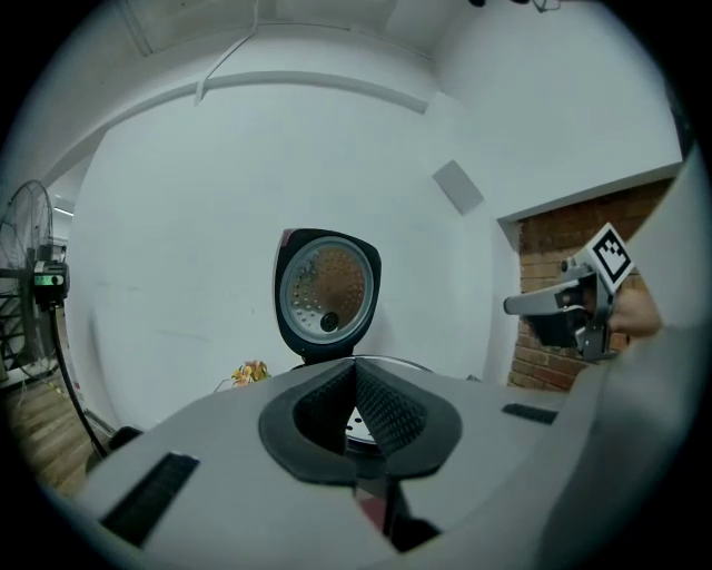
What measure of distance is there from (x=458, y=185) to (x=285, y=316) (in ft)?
2.694

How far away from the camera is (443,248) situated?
0.676 m

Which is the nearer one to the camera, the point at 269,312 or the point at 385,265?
the point at 269,312

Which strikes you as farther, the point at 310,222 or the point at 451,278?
the point at 451,278

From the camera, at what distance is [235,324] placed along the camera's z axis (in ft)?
1.584

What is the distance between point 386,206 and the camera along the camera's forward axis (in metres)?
0.618

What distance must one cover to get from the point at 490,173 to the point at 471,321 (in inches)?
26.25

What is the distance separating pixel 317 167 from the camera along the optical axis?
0.558 m

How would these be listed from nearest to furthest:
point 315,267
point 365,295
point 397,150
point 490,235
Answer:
point 315,267 → point 365,295 → point 490,235 → point 397,150

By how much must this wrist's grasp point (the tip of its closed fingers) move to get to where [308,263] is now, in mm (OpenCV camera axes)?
(-97, -88, 211)

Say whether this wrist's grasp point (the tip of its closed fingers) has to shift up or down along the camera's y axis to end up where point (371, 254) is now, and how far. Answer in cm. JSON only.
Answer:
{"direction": "up", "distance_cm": 11.9}

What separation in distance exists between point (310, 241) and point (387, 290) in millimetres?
381

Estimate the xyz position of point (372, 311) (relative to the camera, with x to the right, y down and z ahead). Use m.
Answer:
(0.047, 0.079, 0.430)

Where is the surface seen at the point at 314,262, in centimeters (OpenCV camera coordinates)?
(-7.9, -3.8, 32.9)

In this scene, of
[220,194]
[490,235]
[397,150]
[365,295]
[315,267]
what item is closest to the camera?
[315,267]

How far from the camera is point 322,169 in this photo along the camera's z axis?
561 millimetres

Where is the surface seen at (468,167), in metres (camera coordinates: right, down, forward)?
(0.484, -0.478, 0.544)

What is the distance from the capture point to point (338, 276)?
373 mm

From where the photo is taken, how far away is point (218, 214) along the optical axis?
1.554 feet

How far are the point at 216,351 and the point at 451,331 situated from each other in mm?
940

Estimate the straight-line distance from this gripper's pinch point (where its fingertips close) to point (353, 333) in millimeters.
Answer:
303

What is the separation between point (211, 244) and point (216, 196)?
0.182m

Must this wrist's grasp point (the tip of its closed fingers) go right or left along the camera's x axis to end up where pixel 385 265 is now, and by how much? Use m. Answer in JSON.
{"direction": "right", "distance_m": 0.108}

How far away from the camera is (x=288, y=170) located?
0.532m

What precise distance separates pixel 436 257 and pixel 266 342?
72.9cm

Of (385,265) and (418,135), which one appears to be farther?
(418,135)

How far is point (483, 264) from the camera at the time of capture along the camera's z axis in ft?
1.946
